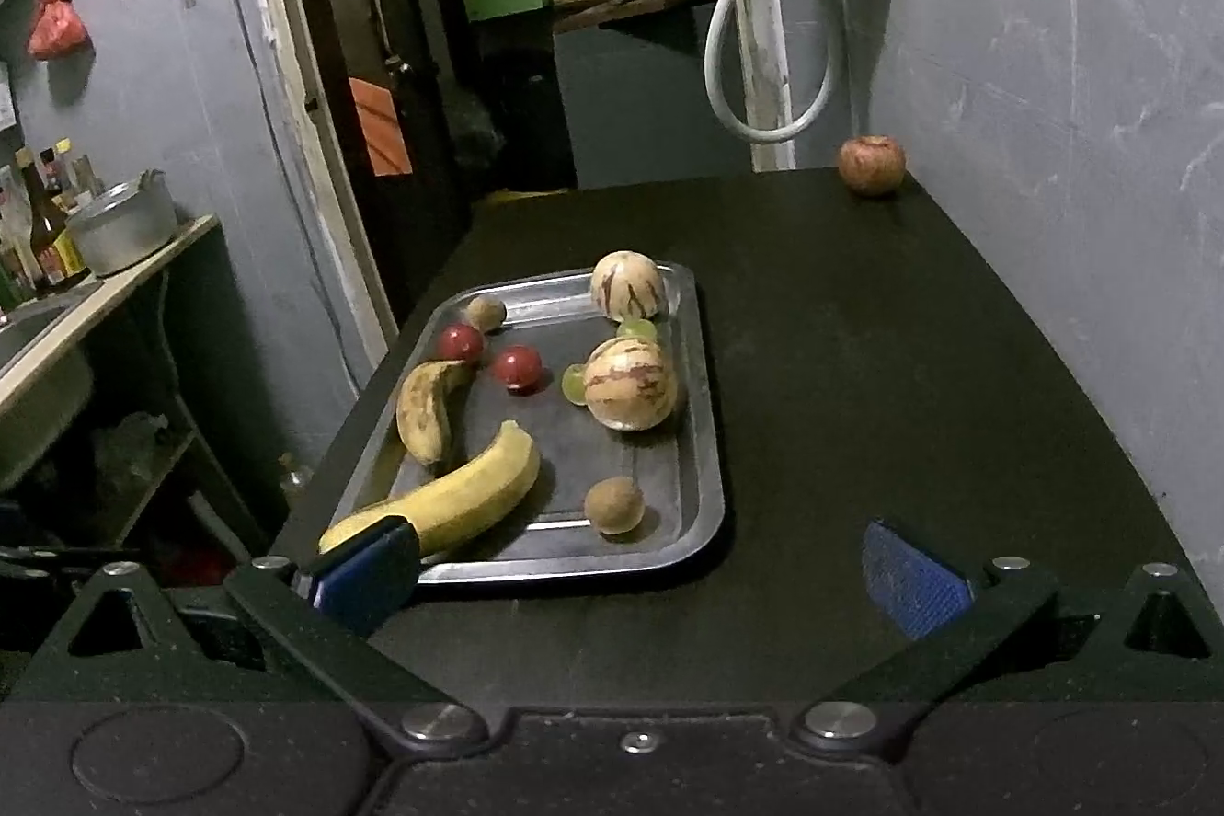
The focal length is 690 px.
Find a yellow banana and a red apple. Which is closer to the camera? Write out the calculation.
Yellow banana: at (457, 497), depth ≈ 31.6 cm
Red apple: at (872, 166), depth ≈ 60.9 cm
Comparison: 31.6 < 60.9
Closer to the camera: yellow banana
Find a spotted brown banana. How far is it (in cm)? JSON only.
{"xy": [428, 409], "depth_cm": 38.9}
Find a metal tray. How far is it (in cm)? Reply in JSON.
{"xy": [711, 460], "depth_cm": 34.3}
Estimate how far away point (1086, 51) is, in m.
0.298
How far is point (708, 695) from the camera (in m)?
0.247
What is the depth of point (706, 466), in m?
0.340
